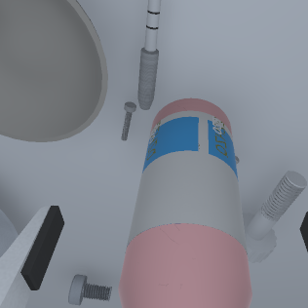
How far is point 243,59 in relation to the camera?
0.582 ft

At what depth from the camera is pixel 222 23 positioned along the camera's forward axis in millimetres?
167

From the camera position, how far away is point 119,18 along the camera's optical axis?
0.565 feet

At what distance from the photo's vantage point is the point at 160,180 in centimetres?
14.6

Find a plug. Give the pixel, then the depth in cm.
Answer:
(149, 53), 17.3 cm

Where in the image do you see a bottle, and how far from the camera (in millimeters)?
[185, 273], 107 millimeters

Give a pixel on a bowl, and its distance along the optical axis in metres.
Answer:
(13, 60), 0.192 metres

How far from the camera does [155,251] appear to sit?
0.116 meters

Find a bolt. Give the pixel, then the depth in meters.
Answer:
(128, 118), 0.206 meters

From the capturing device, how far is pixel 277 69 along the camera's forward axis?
178mm

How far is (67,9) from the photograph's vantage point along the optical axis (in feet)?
0.536

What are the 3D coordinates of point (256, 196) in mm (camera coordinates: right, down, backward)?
(83, 34, -245)

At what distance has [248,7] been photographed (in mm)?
160
